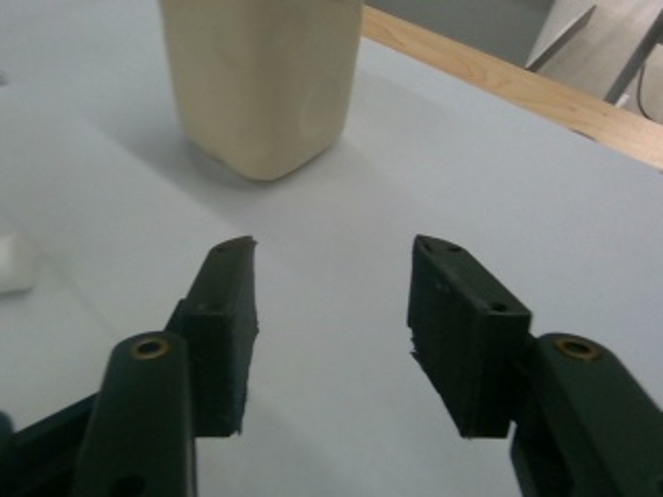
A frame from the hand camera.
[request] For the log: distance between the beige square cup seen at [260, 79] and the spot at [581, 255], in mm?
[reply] ~182 mm
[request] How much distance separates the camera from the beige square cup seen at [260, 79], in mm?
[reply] ~194 mm
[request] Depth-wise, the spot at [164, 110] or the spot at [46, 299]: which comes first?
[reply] the spot at [46, 299]
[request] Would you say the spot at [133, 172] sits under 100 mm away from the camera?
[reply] nope
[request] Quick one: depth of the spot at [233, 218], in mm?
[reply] ~229 mm
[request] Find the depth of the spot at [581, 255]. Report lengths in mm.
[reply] ~241 mm
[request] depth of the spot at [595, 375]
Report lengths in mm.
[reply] ~68 mm
